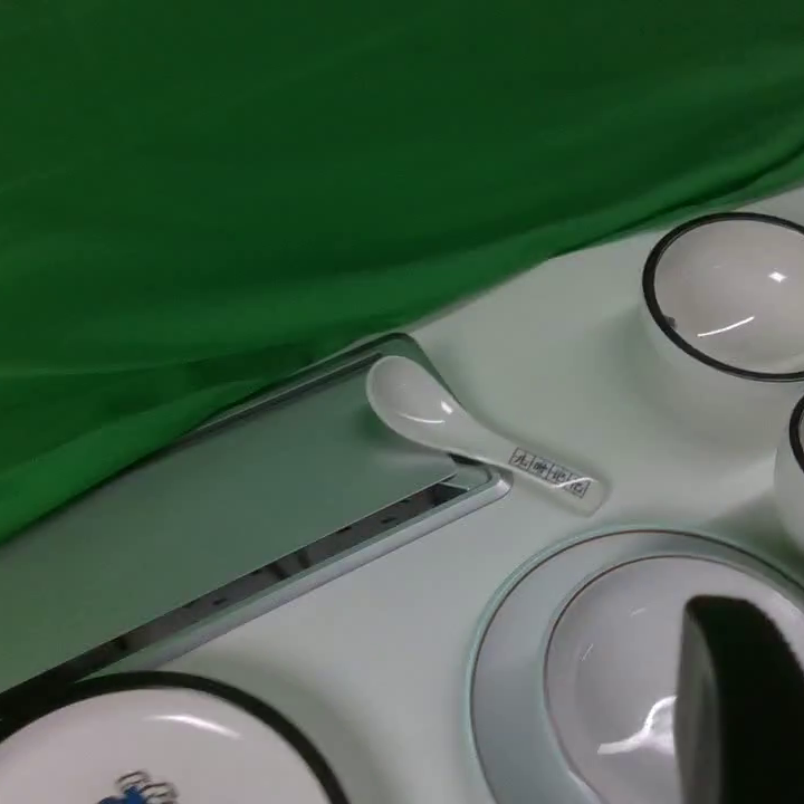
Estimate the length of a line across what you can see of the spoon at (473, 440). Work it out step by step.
Physical size ≈ 12.7 cm
Edges: (369, 374), (590, 514)
Apparent size = √((590 - 369)² + (514 - 374)²) = 262 px
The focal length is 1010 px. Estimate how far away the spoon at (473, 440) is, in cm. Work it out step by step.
Distance from the camera = focal length · physical size / apparent size = 1010 · 12.7 / 262 = 49.0 cm
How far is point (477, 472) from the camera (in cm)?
50.0
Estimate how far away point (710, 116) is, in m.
0.560
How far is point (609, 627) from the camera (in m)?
0.428
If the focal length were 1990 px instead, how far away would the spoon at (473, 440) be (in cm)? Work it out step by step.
Distance from the camera = focal length · physical size / apparent size = 1990 · 12.7 / 262 = 96.5 cm
